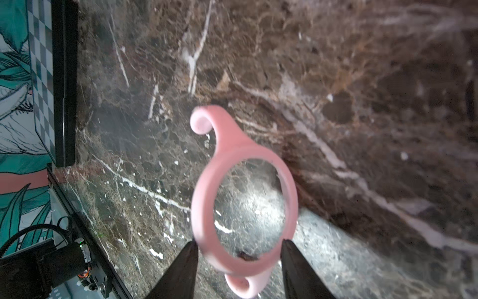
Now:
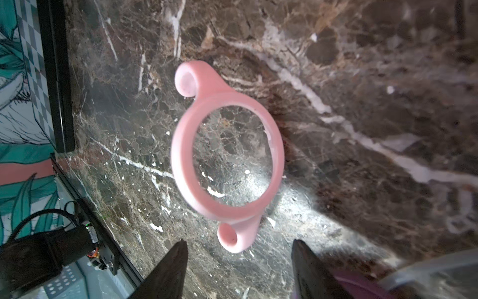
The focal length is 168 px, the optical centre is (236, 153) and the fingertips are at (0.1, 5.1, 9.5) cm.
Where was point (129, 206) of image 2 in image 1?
[128, 229]
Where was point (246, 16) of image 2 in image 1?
[263, 67]
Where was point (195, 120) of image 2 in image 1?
[219, 174]
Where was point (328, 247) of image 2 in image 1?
[340, 297]
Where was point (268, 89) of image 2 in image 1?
[283, 137]
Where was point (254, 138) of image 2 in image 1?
[266, 181]
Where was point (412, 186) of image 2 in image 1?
[426, 249]
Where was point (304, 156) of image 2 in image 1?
[317, 205]
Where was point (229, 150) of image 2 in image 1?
[239, 188]
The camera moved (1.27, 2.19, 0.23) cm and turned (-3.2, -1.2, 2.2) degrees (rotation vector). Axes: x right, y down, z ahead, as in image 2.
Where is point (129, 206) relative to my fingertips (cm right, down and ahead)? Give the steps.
Same point in image 1: (128, 229)
Lens distortion: small, but non-square pixels can throw off triangulation
Estimated depth ≈ 27.1 cm
Right of the camera ≈ -17.3 cm
Down from the camera ≈ 8.0 cm
From the fingertips = (right, down, depth) - fingertips = (-17.3, 8.0, 27.1) - (0.1, 5.1, 9.5) = (-17.4, 2.9, 17.6) cm
Would closing now pinch that exact spot? no
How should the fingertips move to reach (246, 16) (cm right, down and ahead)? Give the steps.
Same point in image 1: (263, 67)
Lens distortion: small
Corrected for the turn = (263, 67) rotated by (3.2, 1.2, -2.2) degrees = (264, 53)
Disparity in y = 53 - 16 = 37 px
Pixels from centre = 53 - 153 = -100 px
Depth = (focal length × move down - pixels from centre × move ahead) / disparity = (168 × 2.19 - (-100) × 0.23) / 37 = (367.92 - (-23)) / 37 = 390.92 / 37 = 10.6 cm
Right of the camera ≈ 0.6 cm
Down from the camera ≈ -8.1 cm
From the fingertips = (right, down, depth) - fingertips = (0.6, -8.1, 10.6) - (0.1, 5.1, 9.5) = (0.5, -13.2, 1.1) cm
Would closing now pinch that exact spot? no
